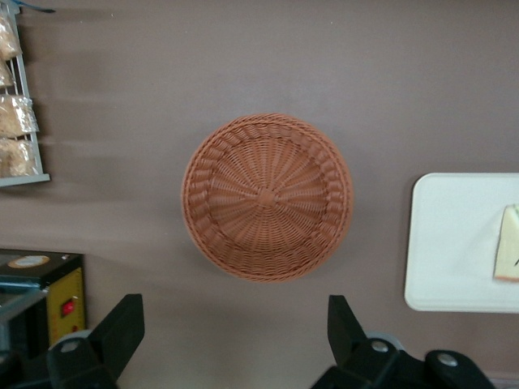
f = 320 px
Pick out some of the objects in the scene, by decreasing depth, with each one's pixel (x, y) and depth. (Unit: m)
- brown wicker basket: [269, 197], 0.581 m
- white tray: [456, 218], 0.580 m
- gray metal rack: [16, 65], 0.565 m
- plastic-wrapped bread: [17, 158], 0.554 m
- plastic-wrapped bread: [17, 117], 0.544 m

